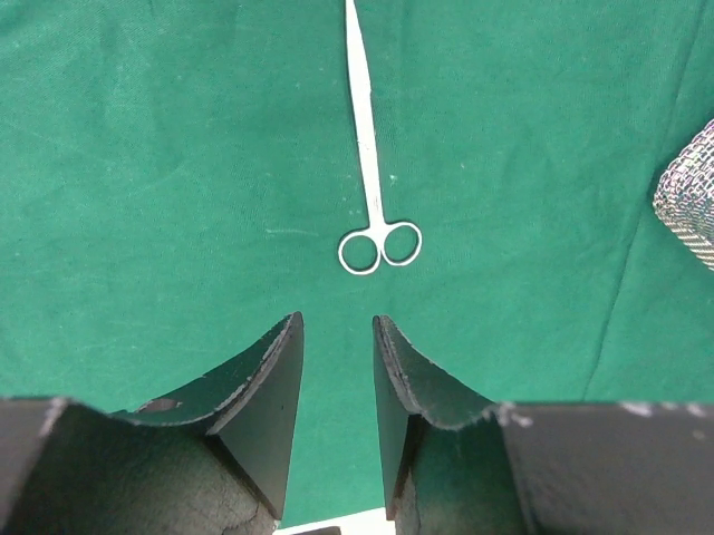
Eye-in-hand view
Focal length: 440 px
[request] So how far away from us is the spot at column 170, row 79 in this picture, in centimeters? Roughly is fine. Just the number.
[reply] 21
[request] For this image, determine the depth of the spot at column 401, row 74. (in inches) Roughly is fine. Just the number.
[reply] 9
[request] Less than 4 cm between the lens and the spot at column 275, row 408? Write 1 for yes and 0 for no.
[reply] 0
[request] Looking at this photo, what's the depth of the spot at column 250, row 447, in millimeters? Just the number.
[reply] 72
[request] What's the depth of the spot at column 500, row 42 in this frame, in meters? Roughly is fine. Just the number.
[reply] 0.23
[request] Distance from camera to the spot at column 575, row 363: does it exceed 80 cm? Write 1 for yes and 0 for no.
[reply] 0
